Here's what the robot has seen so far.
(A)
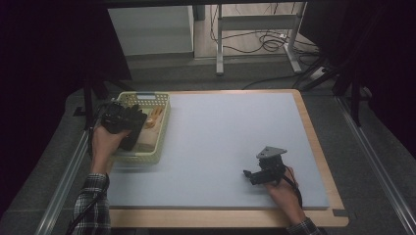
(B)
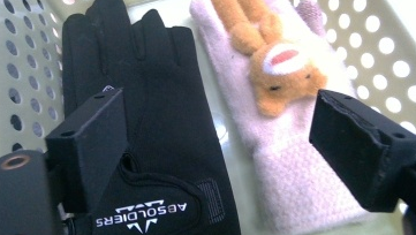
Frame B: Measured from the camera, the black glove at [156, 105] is 163 mm away.
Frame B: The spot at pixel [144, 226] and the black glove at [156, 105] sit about 73 mm from each other.
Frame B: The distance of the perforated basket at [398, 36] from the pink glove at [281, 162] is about 91 mm.
